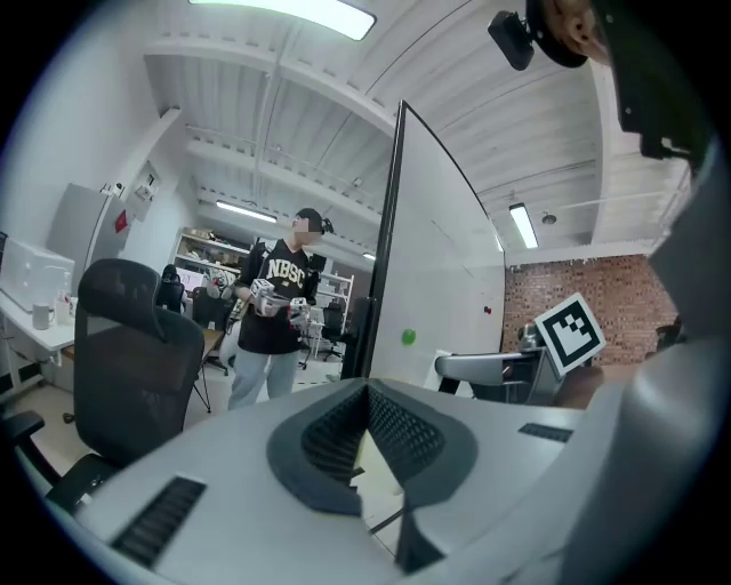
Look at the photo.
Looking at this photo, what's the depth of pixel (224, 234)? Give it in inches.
167.0 in.
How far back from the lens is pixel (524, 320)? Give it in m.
2.736 m.
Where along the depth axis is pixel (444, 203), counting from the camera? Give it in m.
0.456 m.
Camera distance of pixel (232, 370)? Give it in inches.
79.9 in.
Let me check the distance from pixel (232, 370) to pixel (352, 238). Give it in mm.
4129 mm.
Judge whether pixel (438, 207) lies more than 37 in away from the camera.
No.
